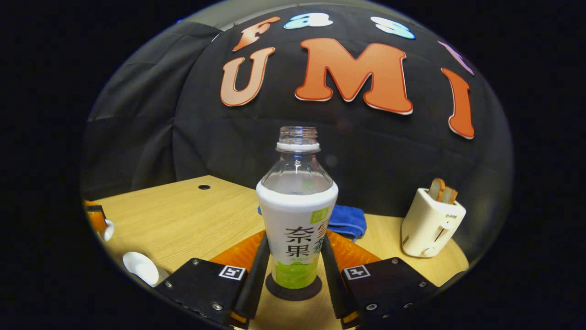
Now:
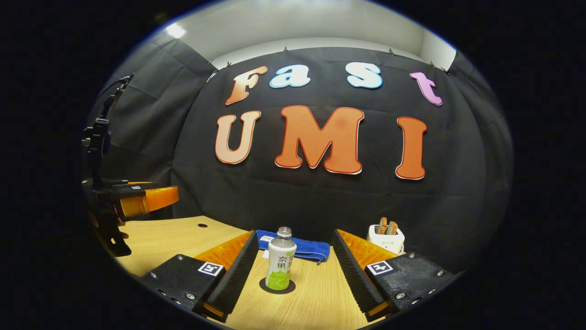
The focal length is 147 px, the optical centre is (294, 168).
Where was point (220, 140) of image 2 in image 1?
[226, 84]
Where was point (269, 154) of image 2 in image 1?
[287, 88]
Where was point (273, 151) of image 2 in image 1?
[292, 84]
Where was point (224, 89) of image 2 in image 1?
[231, 41]
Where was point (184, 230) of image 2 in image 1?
[181, 195]
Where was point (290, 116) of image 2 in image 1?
[313, 47]
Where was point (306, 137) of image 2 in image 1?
[337, 66]
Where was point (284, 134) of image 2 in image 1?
[307, 65]
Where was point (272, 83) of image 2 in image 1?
[286, 26]
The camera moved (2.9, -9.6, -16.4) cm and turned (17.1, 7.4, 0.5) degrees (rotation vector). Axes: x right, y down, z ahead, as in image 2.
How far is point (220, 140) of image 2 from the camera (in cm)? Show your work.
Same point in image 1: (226, 84)
Lens distortion: too large to triangulate
Estimated depth ≈ 76.0 cm
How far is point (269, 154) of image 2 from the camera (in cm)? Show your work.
Same point in image 1: (287, 88)
Lens distortion: too large to triangulate
Estimated depth ≈ 66.3 cm
